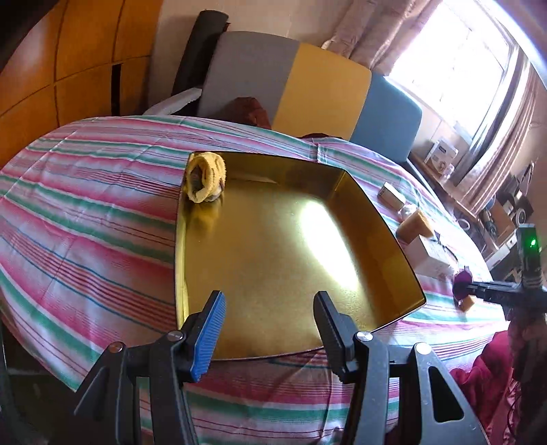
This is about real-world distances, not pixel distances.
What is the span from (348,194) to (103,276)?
1.275ft

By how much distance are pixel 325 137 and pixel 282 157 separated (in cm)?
35.1

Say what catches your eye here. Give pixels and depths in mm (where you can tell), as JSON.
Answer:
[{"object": "shiny gold tray", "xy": [267, 246], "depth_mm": 267}, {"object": "tablecloth", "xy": [85, 191]}, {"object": "yellow rolled cloth", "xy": [204, 181], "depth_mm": 248}]

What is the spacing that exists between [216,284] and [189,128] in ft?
1.314

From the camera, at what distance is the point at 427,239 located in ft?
1.074

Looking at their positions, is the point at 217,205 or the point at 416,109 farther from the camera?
the point at 416,109

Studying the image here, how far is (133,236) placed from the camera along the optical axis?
225 millimetres

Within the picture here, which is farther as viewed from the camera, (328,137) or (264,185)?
(328,137)

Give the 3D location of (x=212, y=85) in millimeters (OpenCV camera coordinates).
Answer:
(-266, -726, 785)

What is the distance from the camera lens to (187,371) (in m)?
0.060

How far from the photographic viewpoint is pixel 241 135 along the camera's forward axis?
46.1 centimetres

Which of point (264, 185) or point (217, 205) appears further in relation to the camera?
point (264, 185)

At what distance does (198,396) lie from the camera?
0.138m

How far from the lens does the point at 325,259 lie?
0.279 meters

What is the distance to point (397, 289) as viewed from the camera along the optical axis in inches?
9.85

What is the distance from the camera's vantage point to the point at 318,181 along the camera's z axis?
1.233ft

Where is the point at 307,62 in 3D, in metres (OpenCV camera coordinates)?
(0.180, -0.808, 0.703)

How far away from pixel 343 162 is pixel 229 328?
476 millimetres
